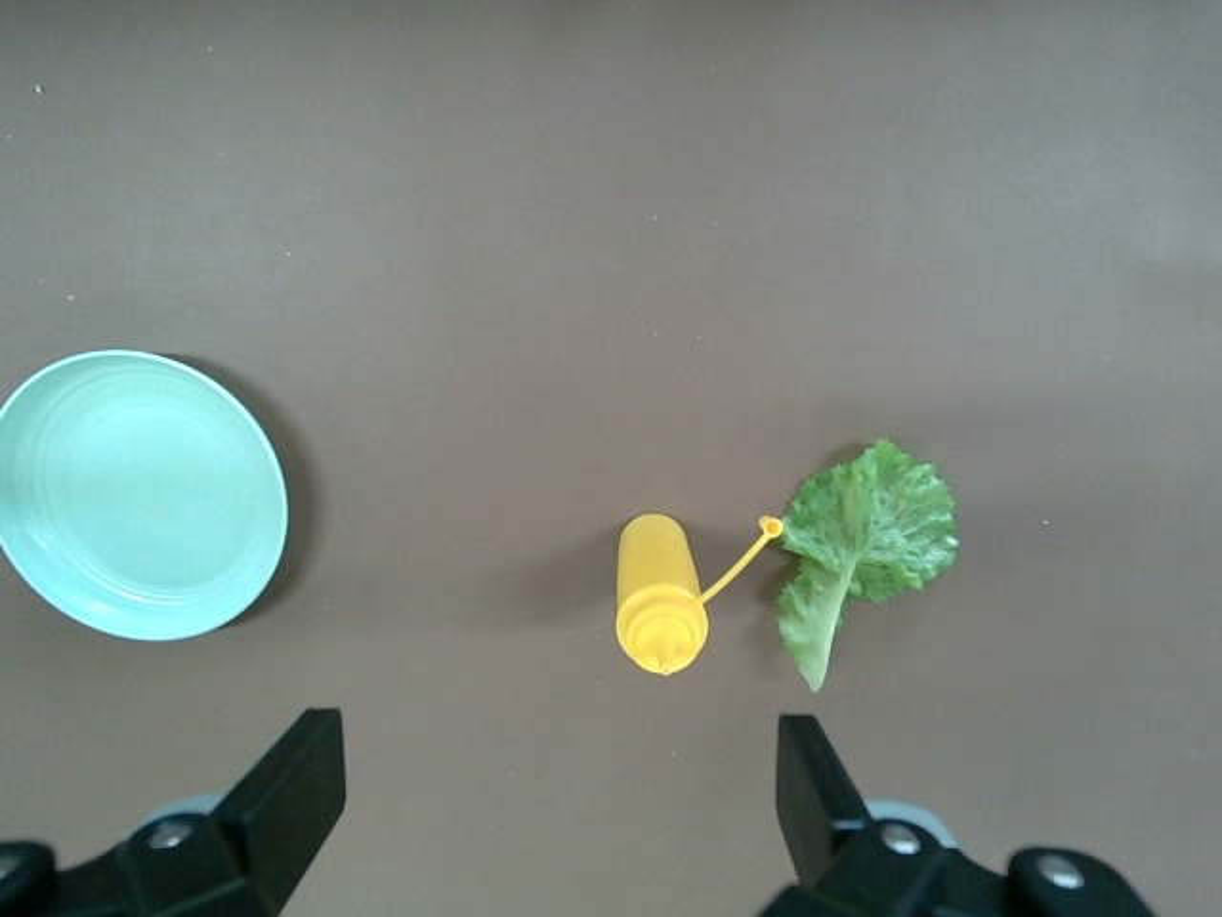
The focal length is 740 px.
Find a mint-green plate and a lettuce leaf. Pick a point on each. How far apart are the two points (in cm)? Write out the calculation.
Mint-green plate: at (142, 482), depth ≈ 50.3 cm
Lettuce leaf: at (871, 535), depth ≈ 49.6 cm
Offset in the image plane ≈ 49.8 cm
Depth offset = 50.3 - 49.6 = 0.7 cm
Distance = √(offset in the image plane² + depth offset²) = √(49.8² + 0.7²) = 49.8 cm
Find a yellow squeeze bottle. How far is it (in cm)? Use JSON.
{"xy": [663, 619], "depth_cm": 36.9}
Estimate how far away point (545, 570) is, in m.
0.523
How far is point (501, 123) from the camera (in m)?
0.462
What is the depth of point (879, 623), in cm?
53.3
